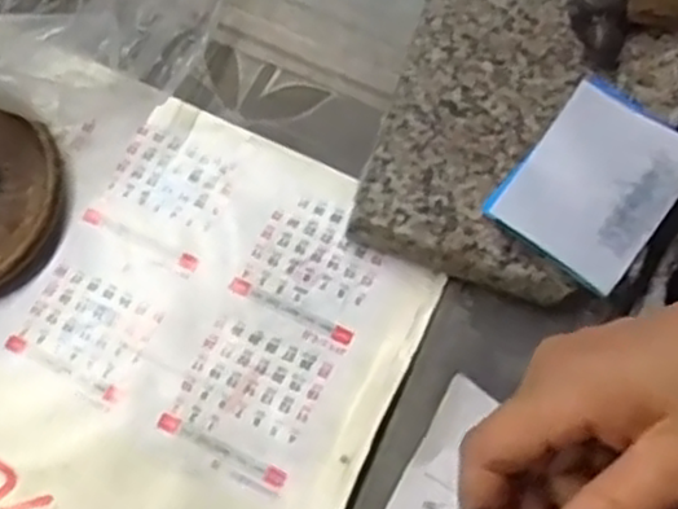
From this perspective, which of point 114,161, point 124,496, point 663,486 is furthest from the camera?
point 114,161

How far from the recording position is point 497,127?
42.1 cm

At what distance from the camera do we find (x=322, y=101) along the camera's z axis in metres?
0.450

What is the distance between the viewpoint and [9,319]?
406 mm

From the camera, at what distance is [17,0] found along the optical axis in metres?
0.463

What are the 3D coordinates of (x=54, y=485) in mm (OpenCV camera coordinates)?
(-126, 102, 385)

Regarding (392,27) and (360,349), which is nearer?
(360,349)

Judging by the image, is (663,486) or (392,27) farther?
(392,27)

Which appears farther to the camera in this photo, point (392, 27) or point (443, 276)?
point (392, 27)

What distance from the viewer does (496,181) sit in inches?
16.32

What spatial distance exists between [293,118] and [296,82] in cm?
2.1

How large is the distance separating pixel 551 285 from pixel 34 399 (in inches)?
9.44

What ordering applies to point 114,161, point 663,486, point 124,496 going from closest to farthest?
point 663,486
point 124,496
point 114,161

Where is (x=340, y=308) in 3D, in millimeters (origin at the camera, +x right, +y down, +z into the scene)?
(0, 25, 416)

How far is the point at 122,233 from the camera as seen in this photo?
42.3 cm

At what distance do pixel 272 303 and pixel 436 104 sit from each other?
0.124 meters

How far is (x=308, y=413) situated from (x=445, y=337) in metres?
0.072

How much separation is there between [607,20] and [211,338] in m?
0.238

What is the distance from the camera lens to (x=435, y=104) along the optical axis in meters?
0.424

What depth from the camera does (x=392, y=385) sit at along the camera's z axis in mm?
402

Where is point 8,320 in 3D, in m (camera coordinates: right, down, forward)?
(-0.156, 0.031, 0.406)

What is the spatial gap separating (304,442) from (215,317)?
7.1 cm

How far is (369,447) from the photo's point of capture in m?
0.391
